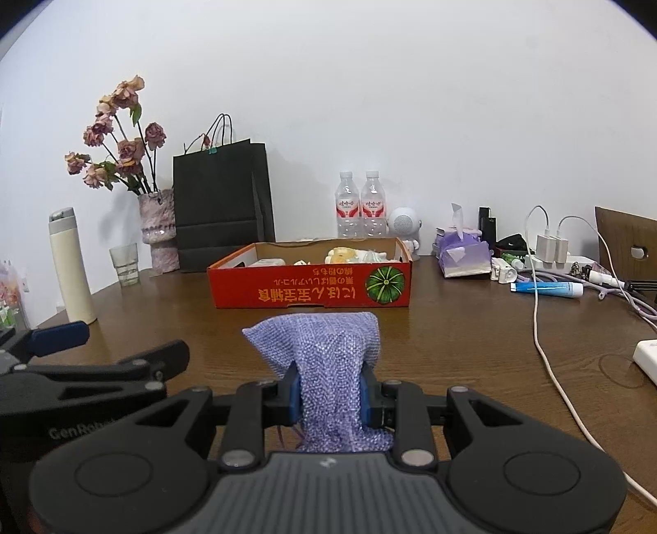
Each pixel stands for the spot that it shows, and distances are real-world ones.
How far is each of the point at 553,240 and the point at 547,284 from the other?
0.164 m

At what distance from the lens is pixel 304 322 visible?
15.4 cm

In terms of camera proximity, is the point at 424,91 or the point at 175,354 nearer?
the point at 175,354

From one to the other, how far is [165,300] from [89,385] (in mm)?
545

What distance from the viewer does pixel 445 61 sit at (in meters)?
0.602

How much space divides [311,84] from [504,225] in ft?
2.150

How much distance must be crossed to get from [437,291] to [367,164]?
1.351ft

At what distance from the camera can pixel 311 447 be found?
0.107 meters

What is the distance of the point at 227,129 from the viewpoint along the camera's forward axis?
745 mm

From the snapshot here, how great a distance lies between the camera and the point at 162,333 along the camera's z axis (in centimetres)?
41.6

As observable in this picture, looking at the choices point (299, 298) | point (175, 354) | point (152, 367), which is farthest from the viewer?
point (299, 298)

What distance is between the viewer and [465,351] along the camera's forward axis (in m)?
0.324

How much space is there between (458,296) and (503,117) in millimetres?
571

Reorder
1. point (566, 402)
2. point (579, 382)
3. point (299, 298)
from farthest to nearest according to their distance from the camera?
1. point (299, 298)
2. point (579, 382)
3. point (566, 402)

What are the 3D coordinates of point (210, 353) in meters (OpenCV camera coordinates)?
(-0.148, 0.072, 0.357)

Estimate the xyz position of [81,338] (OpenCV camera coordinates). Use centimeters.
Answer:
(-18.7, 3.2, 17.2)

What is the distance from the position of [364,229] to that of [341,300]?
33.8 centimetres

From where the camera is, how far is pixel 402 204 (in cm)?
76.3

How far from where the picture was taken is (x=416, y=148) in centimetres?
70.4

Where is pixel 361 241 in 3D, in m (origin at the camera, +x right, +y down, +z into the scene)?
(0.070, -0.118, 0.653)

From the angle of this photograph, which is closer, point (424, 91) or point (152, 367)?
point (152, 367)

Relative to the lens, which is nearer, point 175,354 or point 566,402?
point 175,354

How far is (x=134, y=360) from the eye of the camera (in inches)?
4.49
